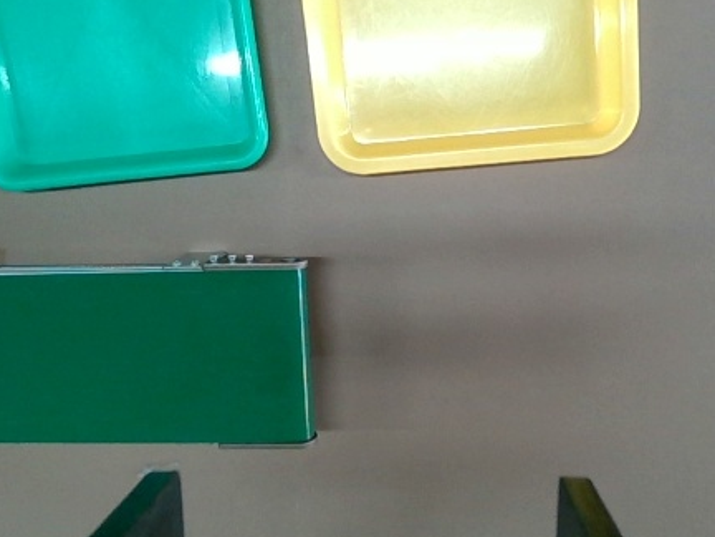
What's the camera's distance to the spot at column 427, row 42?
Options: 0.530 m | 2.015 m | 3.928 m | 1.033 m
0.530 m
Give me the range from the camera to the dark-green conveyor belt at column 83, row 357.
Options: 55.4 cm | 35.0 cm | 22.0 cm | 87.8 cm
55.4 cm
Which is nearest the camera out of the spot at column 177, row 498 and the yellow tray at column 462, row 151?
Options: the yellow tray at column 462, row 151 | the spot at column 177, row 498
the spot at column 177, row 498
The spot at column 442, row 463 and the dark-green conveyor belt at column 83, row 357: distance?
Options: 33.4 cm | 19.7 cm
33.4 cm
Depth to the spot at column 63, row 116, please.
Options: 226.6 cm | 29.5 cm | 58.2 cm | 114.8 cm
58.2 cm
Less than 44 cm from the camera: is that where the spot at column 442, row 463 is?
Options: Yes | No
No
